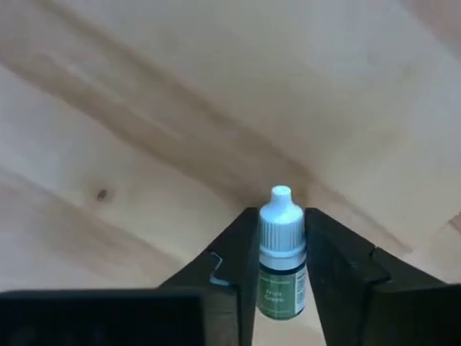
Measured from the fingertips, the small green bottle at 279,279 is 18 mm away.
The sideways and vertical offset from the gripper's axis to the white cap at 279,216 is 4 mm to the left and 8 mm up.
